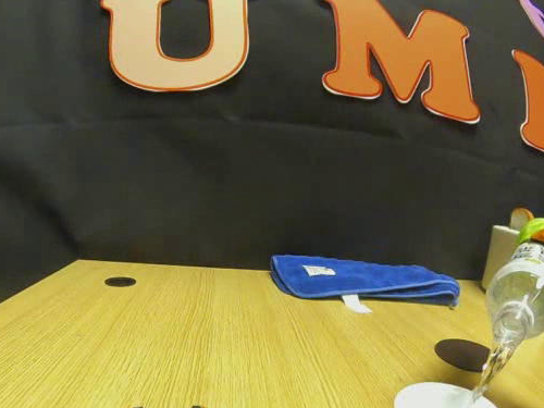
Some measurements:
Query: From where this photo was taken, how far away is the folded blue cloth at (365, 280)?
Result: 63.4 cm, roughly.
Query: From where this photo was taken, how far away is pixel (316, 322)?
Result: 48.0 cm, roughly.
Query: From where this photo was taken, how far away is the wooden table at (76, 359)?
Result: 27.3 cm, roughly.
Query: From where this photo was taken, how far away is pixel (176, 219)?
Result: 67.0 cm, roughly.
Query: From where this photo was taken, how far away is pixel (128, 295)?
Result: 50.2 cm, roughly.
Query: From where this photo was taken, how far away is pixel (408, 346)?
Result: 41.3 cm, roughly.
